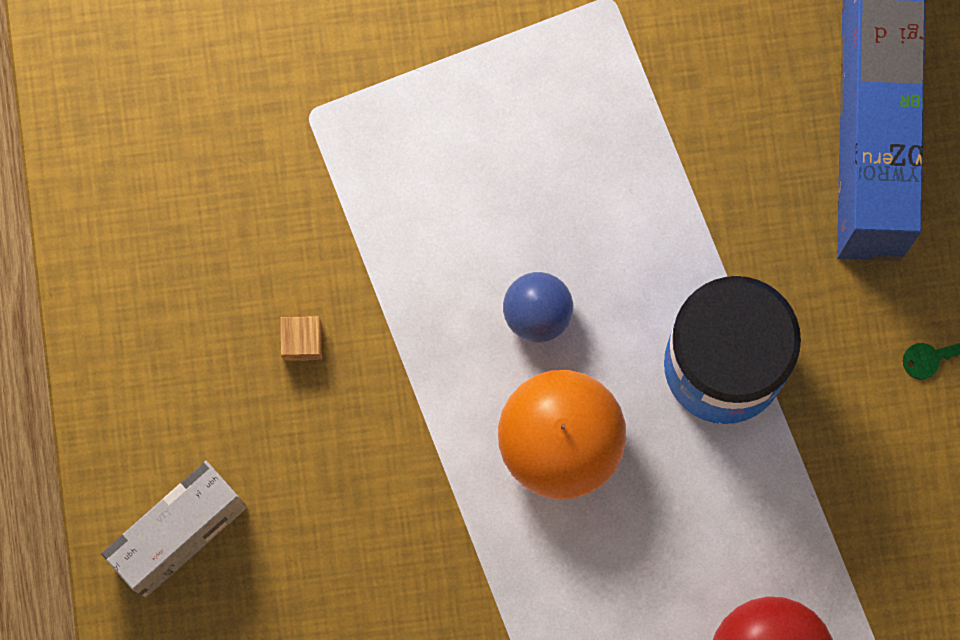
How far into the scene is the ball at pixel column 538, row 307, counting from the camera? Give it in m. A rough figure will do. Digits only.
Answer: 1.9
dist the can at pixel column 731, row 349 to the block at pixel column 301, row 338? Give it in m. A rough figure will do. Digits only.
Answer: 0.3
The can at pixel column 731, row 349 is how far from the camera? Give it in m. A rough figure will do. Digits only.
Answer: 1.8
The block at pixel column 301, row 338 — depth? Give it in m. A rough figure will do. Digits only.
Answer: 1.9
